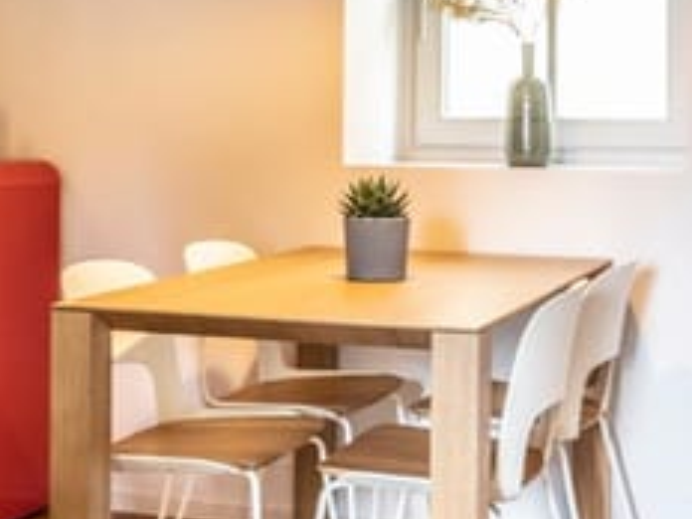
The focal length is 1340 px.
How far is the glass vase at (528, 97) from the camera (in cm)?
362.9
